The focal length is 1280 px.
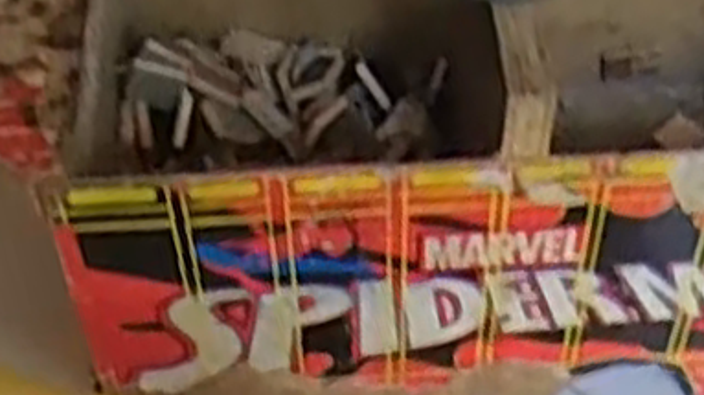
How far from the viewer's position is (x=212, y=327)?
1.720 ft

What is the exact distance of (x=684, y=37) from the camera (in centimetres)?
62.6

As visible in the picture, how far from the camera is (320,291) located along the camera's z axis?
0.508m

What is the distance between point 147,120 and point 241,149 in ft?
0.141

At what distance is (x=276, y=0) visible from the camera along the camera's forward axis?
1.950 feet

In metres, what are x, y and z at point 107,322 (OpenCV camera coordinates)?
(-0.097, 0.050, 0.516)

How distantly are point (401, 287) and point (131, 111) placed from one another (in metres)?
0.146

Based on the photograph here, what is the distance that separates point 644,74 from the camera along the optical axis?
638 mm

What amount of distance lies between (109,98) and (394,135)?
0.417 ft

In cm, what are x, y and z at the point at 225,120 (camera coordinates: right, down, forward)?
(-5.6, -3.4, 57.4)

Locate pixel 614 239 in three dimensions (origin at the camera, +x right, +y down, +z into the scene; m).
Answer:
(0.103, 0.016, 0.496)

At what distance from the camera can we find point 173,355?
0.535m

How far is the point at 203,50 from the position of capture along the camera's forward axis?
588 mm

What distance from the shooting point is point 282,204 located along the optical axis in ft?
1.544

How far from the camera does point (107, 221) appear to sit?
47.1cm

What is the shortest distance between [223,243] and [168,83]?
111mm

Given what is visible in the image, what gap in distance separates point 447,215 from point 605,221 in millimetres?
62
